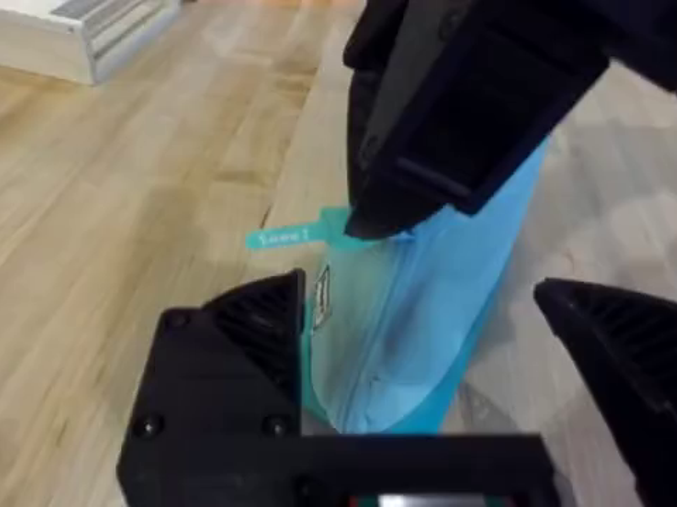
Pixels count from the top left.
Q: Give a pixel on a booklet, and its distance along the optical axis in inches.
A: not in view
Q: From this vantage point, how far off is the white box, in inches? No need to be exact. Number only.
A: 16
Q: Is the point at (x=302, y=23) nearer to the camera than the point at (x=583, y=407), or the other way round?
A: point at (x=583, y=407)
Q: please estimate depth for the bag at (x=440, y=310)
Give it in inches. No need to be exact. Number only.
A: 10
